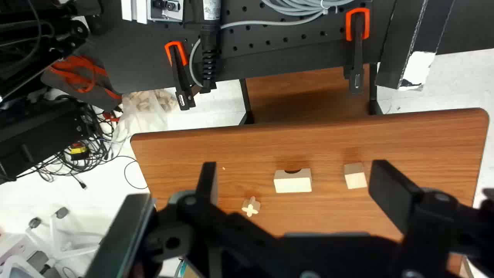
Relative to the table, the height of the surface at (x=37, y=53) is 81 millimeters.
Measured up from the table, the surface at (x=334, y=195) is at 0 millimeters.
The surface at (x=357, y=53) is 37 millimeters above the table.
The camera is 431 millimeters above the table.
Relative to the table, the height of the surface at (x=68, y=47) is 42 millimeters.
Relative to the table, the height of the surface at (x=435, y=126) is 0 millimeters.
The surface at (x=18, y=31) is 98 millimeters above the table.
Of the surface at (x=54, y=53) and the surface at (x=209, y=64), the surface at (x=54, y=53) is higher.
